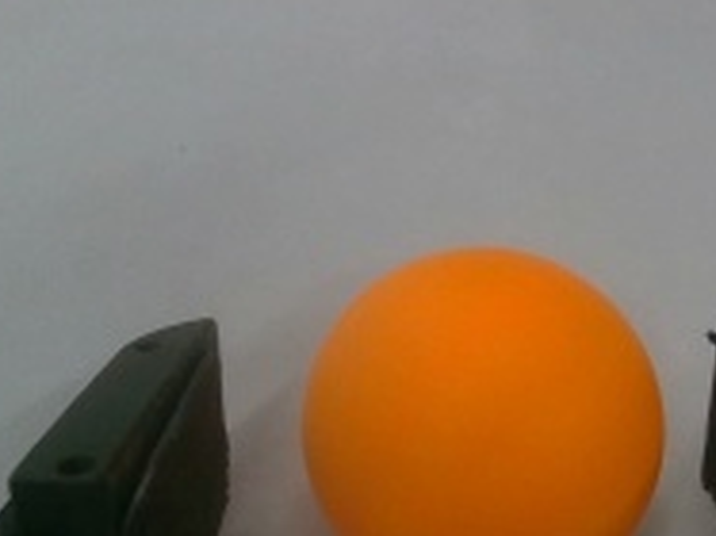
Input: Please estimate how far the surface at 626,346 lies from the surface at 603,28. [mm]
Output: approx 107 millimetres
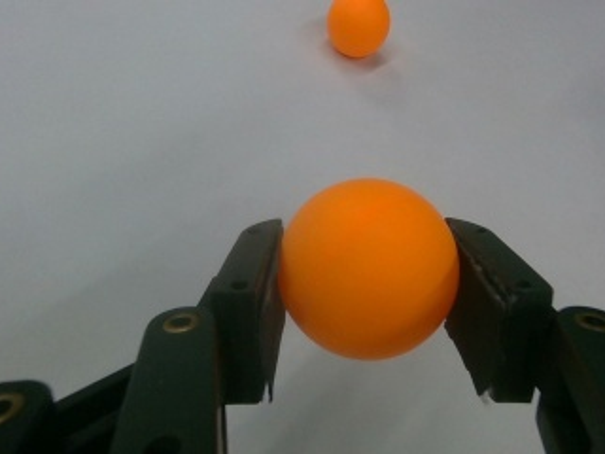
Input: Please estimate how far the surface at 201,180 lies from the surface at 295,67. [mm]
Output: approx 104 millimetres
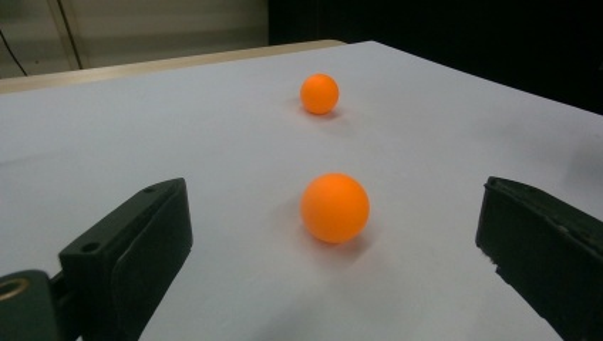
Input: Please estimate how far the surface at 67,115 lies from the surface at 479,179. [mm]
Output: approx 357 millimetres
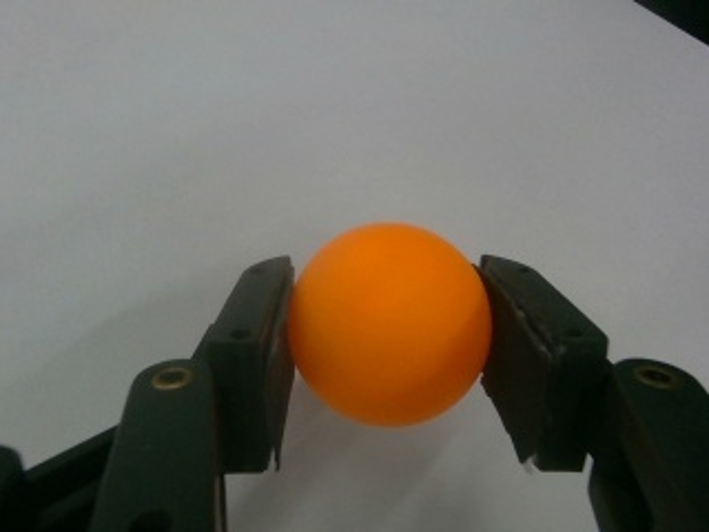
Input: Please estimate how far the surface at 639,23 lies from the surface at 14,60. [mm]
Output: approx 354 millimetres
